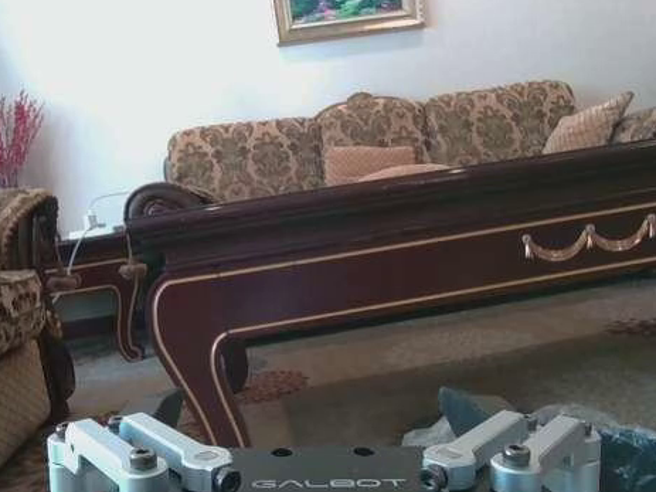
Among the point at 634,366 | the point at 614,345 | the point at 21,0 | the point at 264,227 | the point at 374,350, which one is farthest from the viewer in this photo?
the point at 21,0

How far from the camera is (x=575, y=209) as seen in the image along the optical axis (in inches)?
37.30

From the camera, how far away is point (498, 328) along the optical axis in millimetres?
1869

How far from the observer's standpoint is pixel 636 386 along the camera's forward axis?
1.24 m

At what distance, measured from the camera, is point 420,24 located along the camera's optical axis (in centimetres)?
306.4

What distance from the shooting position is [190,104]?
2892 mm

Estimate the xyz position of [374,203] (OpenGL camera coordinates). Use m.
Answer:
(0.070, 0.065, -0.871)

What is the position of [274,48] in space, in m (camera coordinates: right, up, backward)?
(-0.286, 1.030, -2.951)

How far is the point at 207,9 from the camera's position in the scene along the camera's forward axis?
2.88 meters

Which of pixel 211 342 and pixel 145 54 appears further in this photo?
pixel 145 54

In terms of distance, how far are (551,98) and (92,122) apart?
230.9 cm

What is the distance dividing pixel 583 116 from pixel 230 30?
174.6 cm

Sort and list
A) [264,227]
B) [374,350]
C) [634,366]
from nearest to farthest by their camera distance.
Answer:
[264,227] < [634,366] < [374,350]

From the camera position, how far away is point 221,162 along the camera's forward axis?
2619 mm

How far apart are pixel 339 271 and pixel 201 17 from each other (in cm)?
243.4

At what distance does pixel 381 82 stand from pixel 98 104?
4.886 feet

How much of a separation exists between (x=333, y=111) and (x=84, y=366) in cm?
166.1

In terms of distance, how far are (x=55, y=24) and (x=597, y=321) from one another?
2.77 meters

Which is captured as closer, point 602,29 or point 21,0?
point 21,0

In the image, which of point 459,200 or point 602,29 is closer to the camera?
point 459,200

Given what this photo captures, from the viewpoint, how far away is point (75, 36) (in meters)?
2.78

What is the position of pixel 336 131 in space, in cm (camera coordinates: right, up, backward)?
(3.6, 55.4, -274.6)

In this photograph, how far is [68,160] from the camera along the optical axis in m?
2.79
